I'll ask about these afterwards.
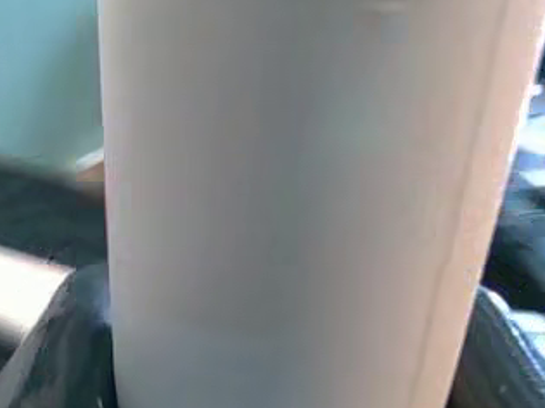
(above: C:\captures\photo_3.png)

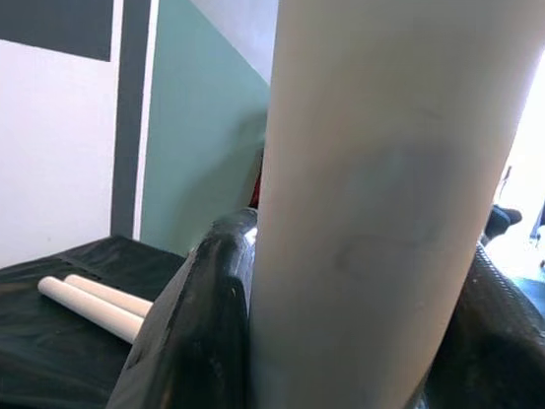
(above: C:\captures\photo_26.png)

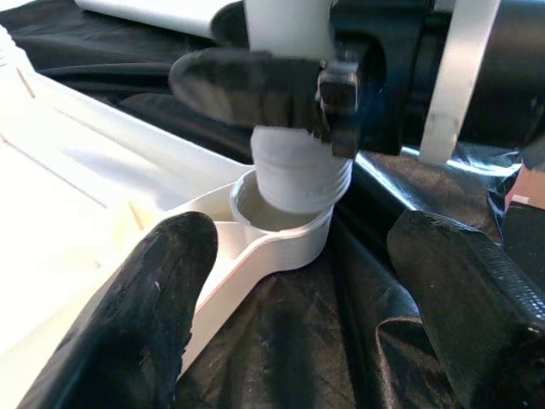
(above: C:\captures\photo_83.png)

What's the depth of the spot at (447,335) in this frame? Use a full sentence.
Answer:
The spot at (447,335) has a depth from the camera of 7.2 centimetres.
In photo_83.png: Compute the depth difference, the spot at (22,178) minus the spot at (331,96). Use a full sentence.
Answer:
From the viewpoint, the spot at (22,178) is farther than the spot at (331,96) by approximately 15.0 centimetres.
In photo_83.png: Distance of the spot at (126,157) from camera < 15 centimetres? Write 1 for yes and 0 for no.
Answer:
0
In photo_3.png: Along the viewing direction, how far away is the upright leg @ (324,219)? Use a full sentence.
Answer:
Seen from the camera, the upright leg @ (324,219) lies at a depth of 5.3 centimetres.
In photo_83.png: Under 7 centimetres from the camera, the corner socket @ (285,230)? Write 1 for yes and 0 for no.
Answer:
0
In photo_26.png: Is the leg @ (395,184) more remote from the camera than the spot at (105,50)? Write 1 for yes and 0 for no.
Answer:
0
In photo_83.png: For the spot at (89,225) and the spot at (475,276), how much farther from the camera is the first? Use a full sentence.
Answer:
Along the viewing axis, the spot at (89,225) lies beyond the spot at (475,276) by 13.8 centimetres.
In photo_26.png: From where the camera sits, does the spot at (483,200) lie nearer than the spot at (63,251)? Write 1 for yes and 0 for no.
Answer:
1
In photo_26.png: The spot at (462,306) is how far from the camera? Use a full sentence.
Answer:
The camera sees the spot at (462,306) at a depth of 6.0 centimetres.
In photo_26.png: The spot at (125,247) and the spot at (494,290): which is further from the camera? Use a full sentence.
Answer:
When the spot at (125,247) and the spot at (494,290) are compared by camera distance, the farther is the spot at (125,247).
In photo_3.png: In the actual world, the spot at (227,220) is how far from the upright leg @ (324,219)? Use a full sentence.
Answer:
Measured in 3D, the distance from the spot at (227,220) to the upright leg @ (324,219) is 0.7 centimetres.
